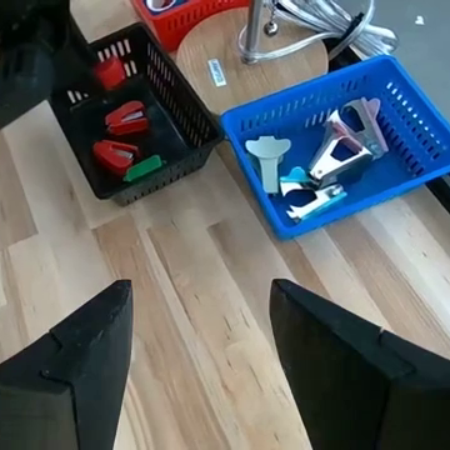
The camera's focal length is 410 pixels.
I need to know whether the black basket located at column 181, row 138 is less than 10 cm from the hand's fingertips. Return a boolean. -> False
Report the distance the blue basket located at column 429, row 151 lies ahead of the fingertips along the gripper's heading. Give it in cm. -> Roughly 22 cm
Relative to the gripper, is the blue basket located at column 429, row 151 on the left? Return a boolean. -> False
